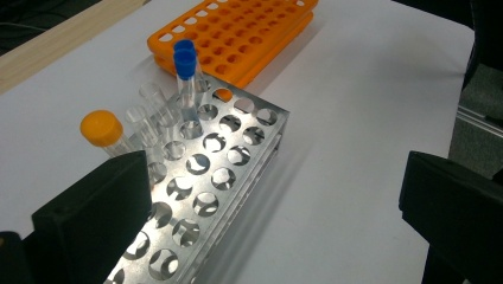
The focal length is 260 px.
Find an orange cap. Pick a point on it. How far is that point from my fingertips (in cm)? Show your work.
Where the fingertips would meet: at (273, 159), depth ~ 11.4 cm
Orange cap: at (100, 124), depth ~ 15.1 cm
Forward = object depth - fingertip depth = 15.1 - 11.4 = 3.7 cm
Right of the fingertips ~ -9.9 cm
Down from the fingertips ~ -1.8 cm
Total distance = sqrt(forward**2 + right**2 + down**2) = sqrt(3.7**2 + (-9.9)**2 + (-1.8)**2) = 10.7 cm
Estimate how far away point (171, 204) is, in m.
0.18
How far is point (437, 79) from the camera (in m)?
0.38
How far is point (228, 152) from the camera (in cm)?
21.0
